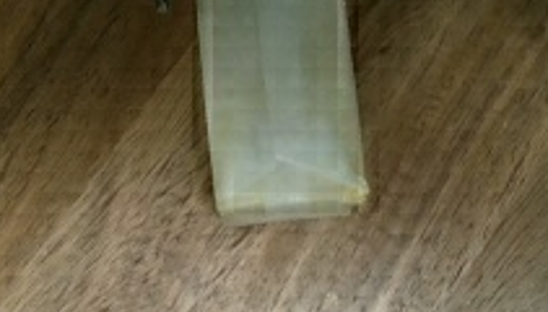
Prompt: What is the distance between the camera and the butter at [276, 27]?
Response: Approx. 0.186 metres.

Prompt: Need depth of pixel [128, 9] from the camera.
Response: Approx. 0.204 metres.

Prompt: So how far away from us is pixel [538, 310] in this picture?
Response: Approx. 0.195 metres.

Prompt: Tell me if pixel [372, 110] is beyond 0.4 metres from the camera.
Response: No.

Prompt: Length of the straight line joining the butter at [276, 27] and pixel [432, 308]?
Response: Approx. 0.076 metres.

Prompt: I need to know if pixel [227, 141] is closer than 0.08 metres to the camera.
Response: No.

